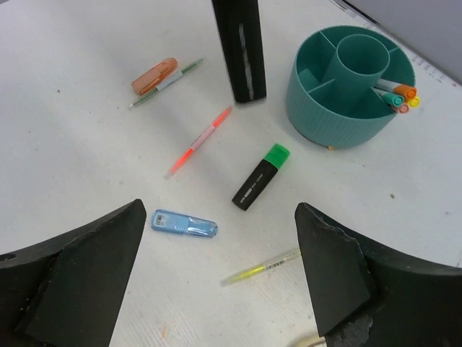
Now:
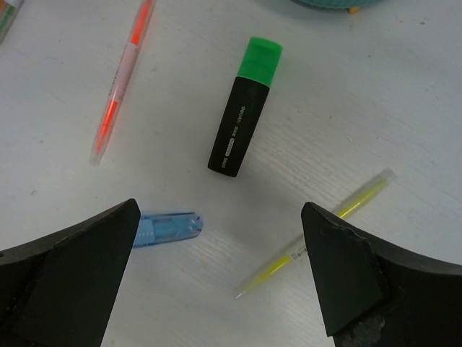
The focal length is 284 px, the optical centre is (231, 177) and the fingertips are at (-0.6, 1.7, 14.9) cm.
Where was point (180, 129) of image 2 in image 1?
[222, 176]
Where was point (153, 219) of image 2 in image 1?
[190, 218]
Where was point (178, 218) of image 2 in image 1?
[205, 223]
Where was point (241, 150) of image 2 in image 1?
[253, 197]
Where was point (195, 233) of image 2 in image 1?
[212, 235]
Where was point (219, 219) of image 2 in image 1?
[228, 232]
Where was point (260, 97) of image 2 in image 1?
[272, 173]
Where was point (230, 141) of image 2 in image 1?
[249, 189]
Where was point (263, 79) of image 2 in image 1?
[276, 165]
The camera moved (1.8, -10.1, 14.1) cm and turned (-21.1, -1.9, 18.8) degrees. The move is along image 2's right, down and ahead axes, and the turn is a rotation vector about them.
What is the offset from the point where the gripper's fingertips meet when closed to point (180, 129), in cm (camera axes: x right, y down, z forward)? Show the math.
In image 1: (222, 176)
Lens distortion: small
Corrected for the turn = (222, 176) rotated by (21.1, 1.9, -18.8) degrees = (213, 70)
Shift in y = 70 − 129 = -59 px
Pixels from centre = 70 − 177 = -107 px
Depth = (focal length × move down − pixels from centre × move ahead) / shift = (284 × (-10.1) − (-107) × 14.1) / (-59) = (-2868.4 − (-1508.7)) / (-59) = -1359.7 / (-59) = 23.0 cm
Right of the camera = (x − centre x) × depth / focal length = (180 − 231) × 23.0 / 284 = -4.1 cm
Down from the camera = (y − centre y) × depth / focal length = (129 − 177) × 23.0 / 284 = -3.9 cm
From the fingertips = (right, down, depth) − fingertips = (-4.1, -3.9, 23.0) − (-0.6, 1.7, 14.9) = (-3.5, -5.6, 8.1) cm
Is that point where the fingertips would close? no
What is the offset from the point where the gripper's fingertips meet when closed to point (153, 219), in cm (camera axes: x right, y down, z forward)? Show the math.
In image 1: (190, 218)
Lens distortion: small
Corrected for the turn = (190, 218) rotated by (21.1, 1.9, -18.8) degrees = (197, 124)
Shift in y = 124 − 219 = -95 px
Pixels from centre = 124 − 177 = -53 px
Depth = (focal length × move down − pixels from centre × move ahead) / shift = (284 × (-10.1) − (-53) × 14.1) / (-95) = (-2868.4 − (-747.3)) / (-95) = -2121.1 / (-95) = 22.3 cm
Right of the camera = (x − centre x) × depth / focal length = (153 − 231) × 22.3 / 284 = -6.1 cm
Down from the camera = (y − centre y) × depth / focal length = (219 − 177) × 22.3 / 284 = 3.3 cm
From the fingertips = (right, down, depth) − fingertips = (-6.1, 3.3, 22.3) − (-0.6, 1.7, 14.9) = (-5.5, 1.6, 7.4) cm
Is that point where the fingertips would close? no
